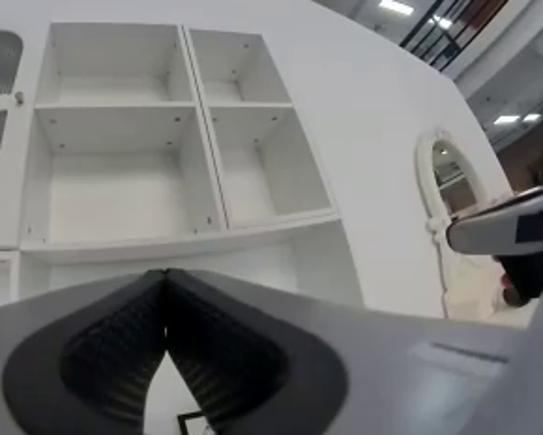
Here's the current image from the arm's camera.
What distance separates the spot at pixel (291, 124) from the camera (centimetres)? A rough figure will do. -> approx. 80 centimetres
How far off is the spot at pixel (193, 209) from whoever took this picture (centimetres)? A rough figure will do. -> approx. 72 centimetres
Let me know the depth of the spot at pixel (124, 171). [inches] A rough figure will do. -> approx. 29 inches
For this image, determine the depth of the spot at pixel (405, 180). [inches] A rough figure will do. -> approx. 51 inches
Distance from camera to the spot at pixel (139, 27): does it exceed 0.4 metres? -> yep
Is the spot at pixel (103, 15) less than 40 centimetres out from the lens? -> nope
